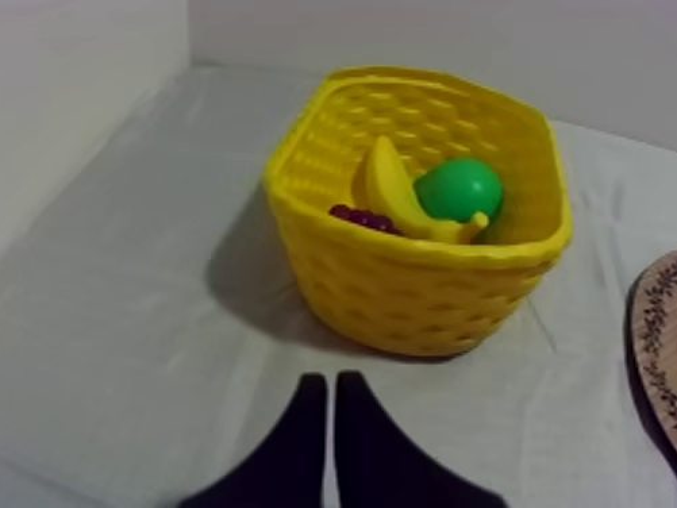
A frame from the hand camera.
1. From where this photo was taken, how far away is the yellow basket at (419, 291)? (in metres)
0.298 metres.
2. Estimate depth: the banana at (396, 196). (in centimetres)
42.3 centimetres.
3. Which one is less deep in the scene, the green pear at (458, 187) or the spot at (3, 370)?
The spot at (3, 370).
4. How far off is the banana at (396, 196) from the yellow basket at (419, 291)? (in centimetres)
14.3 centimetres.
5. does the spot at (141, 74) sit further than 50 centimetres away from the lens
Yep.
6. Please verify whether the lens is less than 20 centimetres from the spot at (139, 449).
Nope.
